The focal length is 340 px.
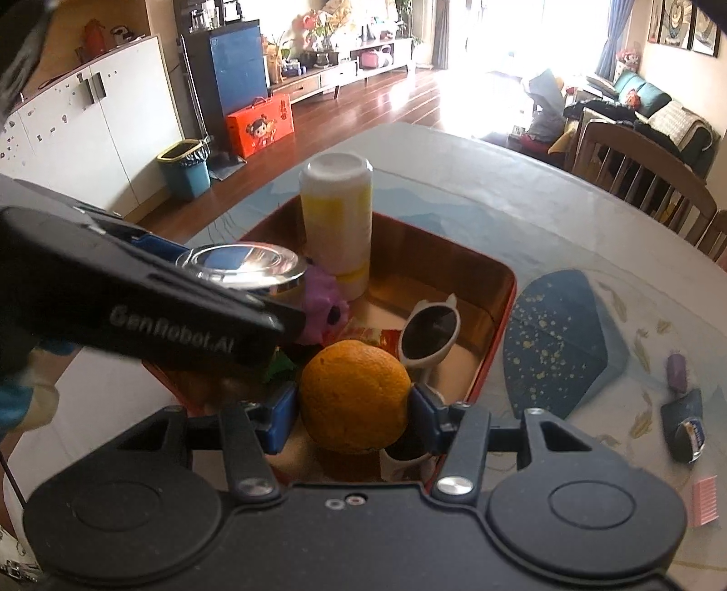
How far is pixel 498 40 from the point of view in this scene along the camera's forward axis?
2.993 meters

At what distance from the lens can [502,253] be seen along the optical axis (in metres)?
0.310

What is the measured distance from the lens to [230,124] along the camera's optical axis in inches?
69.69

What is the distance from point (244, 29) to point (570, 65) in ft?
12.778

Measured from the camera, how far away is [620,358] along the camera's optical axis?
0.763 feet

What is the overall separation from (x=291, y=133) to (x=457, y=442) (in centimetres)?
257.4

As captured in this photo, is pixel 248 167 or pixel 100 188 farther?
pixel 248 167

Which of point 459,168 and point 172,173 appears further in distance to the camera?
point 172,173

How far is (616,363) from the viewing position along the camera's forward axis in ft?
0.755

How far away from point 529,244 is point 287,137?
229.9 cm

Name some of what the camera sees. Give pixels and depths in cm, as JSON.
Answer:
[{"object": "orange", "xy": [355, 396], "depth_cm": 11.8}, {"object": "sunglasses", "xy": [430, 332], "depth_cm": 21.5}]

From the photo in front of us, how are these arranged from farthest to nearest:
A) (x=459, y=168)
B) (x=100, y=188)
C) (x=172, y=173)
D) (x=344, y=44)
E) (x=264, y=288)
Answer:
(x=344, y=44) > (x=172, y=173) > (x=100, y=188) > (x=459, y=168) > (x=264, y=288)

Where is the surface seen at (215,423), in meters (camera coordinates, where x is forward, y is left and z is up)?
(0.086, 0.040, -0.032)

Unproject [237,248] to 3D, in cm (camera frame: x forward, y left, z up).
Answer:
(16.4, 6.1, 3.2)

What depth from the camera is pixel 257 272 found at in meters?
0.150

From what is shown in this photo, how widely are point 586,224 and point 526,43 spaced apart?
14.740 feet

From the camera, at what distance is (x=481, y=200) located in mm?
365

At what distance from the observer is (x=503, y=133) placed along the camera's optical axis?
2.356 metres
